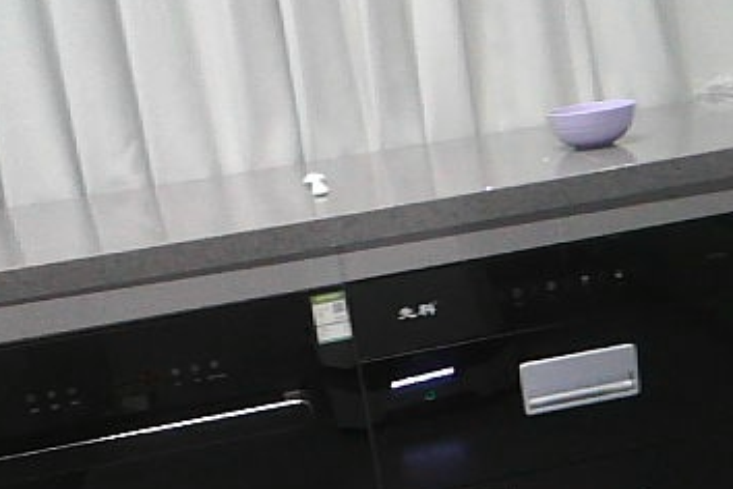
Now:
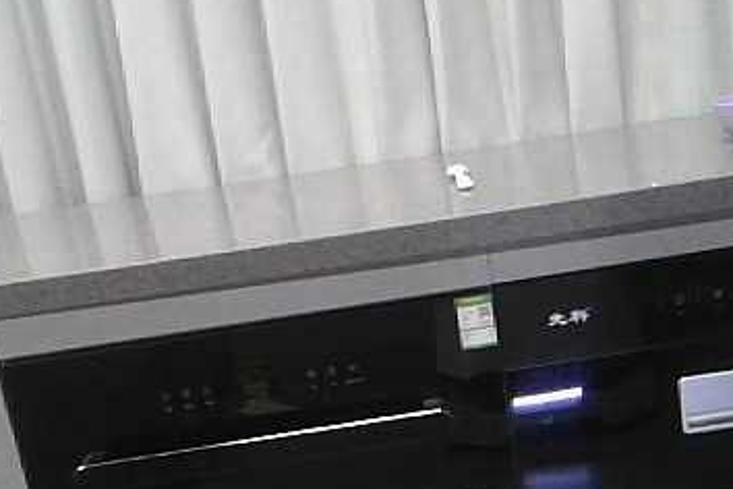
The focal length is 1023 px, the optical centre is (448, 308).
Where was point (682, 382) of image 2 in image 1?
[522, 367]
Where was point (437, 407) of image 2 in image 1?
[297, 398]
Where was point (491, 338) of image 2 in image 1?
[346, 333]
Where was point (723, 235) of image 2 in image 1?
[553, 232]
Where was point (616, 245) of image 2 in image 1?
[457, 243]
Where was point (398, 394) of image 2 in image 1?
[260, 387]
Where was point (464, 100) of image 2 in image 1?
[324, 113]
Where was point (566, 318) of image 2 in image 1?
[415, 311]
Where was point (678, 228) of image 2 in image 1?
[513, 227]
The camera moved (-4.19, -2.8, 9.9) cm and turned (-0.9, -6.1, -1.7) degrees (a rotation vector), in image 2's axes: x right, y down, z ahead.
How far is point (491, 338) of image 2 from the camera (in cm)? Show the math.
Same point in image 1: (346, 333)
Lens distortion: small
Corrected for the turn = (346, 333) rotated by (0.9, 6.1, 1.7) degrees = (455, 315)
Disparity in x = 455 - 491 = -36 px
Pixels from centre = 455 - 448 = 7 px
Depth = (focal length * move right - pixels from centre * move ahead) / disparity = (1023 * (-4.19) - 7 * 9.9) / (-36) = (-4286.37 - 69.3) / (-36) = -4355.67 / (-36) = 121.0 cm
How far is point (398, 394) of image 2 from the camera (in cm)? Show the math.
Same point in image 1: (260, 387)
Lens distortion: small
Corrected for the turn = (260, 387) rotated by (0.9, 6.1, 1.7) degrees = (369, 366)
Disparity in x = 369 - 398 = -29 px
Pixels from centre = 369 - 448 = -79 px
Depth = (focal length * move right - pixels from centre * move ahead) / disparity = (1023 * (-4.19) - (-79) * 9.9) / (-29) = (-4286.37 - (-782.1)) / (-29) = -3504.27 / (-29) = 120.8 cm
